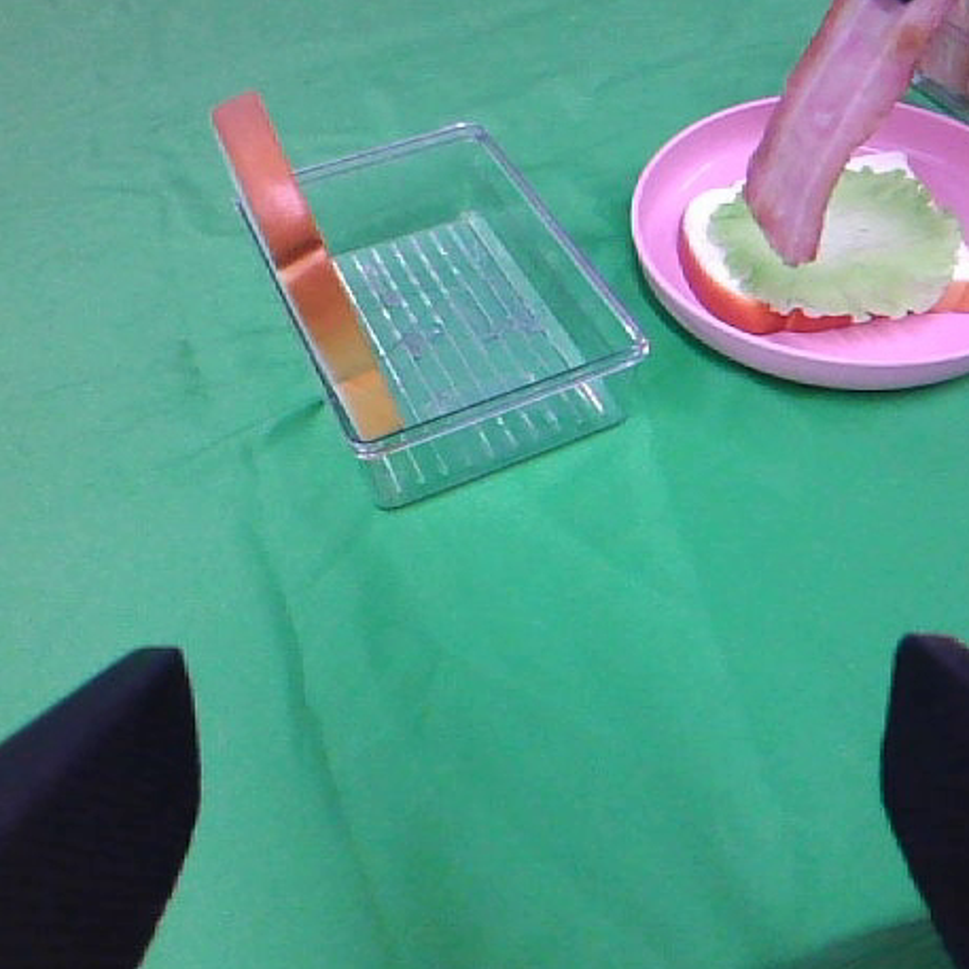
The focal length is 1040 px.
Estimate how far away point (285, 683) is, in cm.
39.4
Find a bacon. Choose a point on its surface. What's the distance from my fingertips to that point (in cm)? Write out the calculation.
Where the fingertips would meet: at (536, 714), depth ≈ 12.1 cm
Bacon: at (859, 62), depth ≈ 40.6 cm
Forward = object depth - fingertip depth = 40.6 - 12.1 = 28.5 cm
Right of the fingertips ≈ 12.5 cm
Down from the fingertips ≈ -17.7 cm
Total distance = √(forward² + right² + down²) = √(28.5² + 12.5² + (-17.7)²) = 35.8 cm
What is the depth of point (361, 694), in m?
0.390
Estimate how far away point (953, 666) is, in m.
0.107
